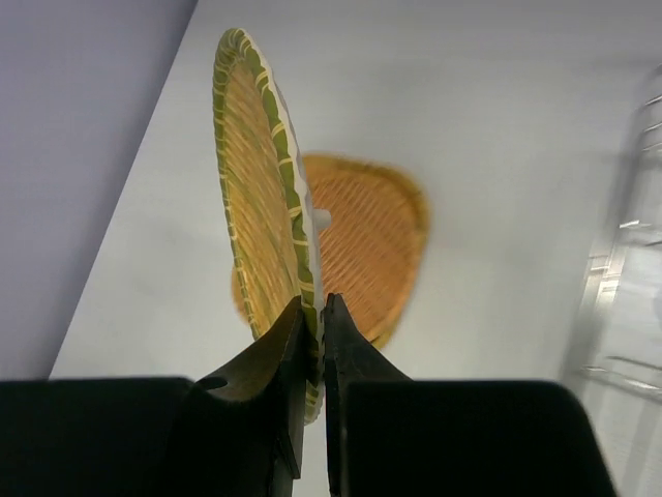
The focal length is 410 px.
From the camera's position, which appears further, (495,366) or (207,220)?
(207,220)

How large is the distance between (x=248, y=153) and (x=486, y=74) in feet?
0.994

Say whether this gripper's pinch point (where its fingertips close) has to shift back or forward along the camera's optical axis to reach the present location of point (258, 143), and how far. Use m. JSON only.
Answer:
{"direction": "forward", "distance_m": 0.031}

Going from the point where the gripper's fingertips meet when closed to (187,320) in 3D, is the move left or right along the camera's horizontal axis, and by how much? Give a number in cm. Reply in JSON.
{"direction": "left", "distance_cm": 17.2}

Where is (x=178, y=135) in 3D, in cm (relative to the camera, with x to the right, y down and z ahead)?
(-22.4, -16.9, 59.0)

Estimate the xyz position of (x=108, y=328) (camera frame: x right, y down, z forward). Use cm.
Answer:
(-31.3, 10.7, 56.5)

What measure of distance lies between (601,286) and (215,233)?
406mm

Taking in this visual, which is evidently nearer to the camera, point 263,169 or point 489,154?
point 263,169

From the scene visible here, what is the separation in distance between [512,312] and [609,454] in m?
0.115

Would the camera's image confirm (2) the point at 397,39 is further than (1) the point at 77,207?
No

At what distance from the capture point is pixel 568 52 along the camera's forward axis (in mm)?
365

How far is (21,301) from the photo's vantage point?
0.569 meters

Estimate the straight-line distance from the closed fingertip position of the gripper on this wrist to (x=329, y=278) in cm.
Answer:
23.9

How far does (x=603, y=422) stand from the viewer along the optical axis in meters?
0.290

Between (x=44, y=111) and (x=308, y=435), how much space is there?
640 mm

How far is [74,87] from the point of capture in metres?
0.547

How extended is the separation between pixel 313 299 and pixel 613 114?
1.140 feet

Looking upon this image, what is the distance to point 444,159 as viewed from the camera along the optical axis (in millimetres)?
393

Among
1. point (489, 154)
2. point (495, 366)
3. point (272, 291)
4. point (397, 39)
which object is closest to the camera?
point (272, 291)

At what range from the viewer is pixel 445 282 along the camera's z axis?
365mm

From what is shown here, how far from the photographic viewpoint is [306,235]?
11.5 cm

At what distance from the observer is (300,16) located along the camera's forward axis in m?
0.534

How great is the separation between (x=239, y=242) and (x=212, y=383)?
0.594 feet

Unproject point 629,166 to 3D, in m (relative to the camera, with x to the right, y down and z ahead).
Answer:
(0.236, -0.068, 0.322)

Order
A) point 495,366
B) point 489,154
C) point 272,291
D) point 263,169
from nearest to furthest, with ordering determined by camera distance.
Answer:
point 263,169 → point 272,291 → point 495,366 → point 489,154

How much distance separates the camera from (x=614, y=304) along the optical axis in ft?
0.999

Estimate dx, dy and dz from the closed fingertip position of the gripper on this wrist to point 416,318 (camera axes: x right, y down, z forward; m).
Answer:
(0.080, 0.041, 0.219)
